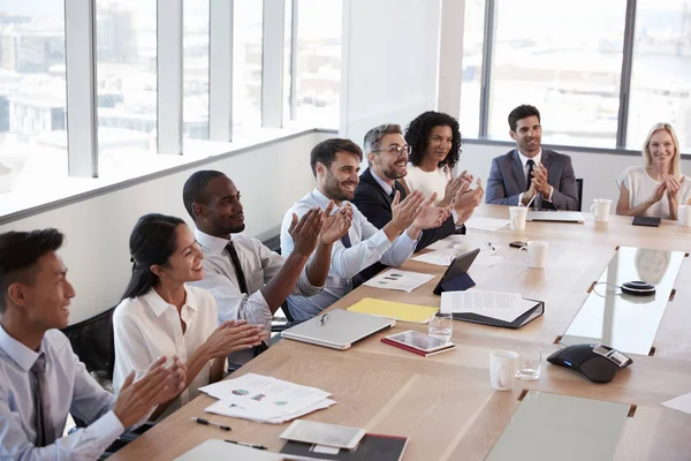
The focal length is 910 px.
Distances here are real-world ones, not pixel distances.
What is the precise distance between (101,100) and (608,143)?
490cm

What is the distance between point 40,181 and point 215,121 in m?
2.43

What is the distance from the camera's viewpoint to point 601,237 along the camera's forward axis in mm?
5102

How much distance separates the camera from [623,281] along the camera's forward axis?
413cm

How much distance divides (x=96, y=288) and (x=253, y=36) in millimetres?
3669

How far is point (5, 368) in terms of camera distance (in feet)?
7.75

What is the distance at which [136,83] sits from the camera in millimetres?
6617

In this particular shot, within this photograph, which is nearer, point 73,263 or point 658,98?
point 73,263

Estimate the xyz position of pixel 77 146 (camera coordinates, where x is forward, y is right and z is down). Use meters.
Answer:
(5.90, -1.73, -0.54)

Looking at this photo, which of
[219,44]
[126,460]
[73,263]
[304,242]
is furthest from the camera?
[219,44]

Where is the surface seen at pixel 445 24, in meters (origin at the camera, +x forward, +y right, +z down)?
(7.39, 0.81, -1.67)

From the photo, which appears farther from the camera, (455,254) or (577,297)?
(455,254)

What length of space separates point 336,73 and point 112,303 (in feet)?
14.2

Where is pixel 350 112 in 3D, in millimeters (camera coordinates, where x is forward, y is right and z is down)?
(7598, 43, -983)

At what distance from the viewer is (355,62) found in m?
7.52

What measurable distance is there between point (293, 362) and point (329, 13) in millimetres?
6674

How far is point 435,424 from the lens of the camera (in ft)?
8.25

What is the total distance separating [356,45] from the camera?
749cm

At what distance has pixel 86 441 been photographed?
2307 mm

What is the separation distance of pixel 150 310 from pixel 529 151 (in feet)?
12.5

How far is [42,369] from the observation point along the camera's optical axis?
2.44 meters

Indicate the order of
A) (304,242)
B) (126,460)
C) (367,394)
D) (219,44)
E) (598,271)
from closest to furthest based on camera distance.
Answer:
1. (126,460)
2. (367,394)
3. (304,242)
4. (598,271)
5. (219,44)

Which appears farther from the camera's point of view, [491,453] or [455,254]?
[455,254]
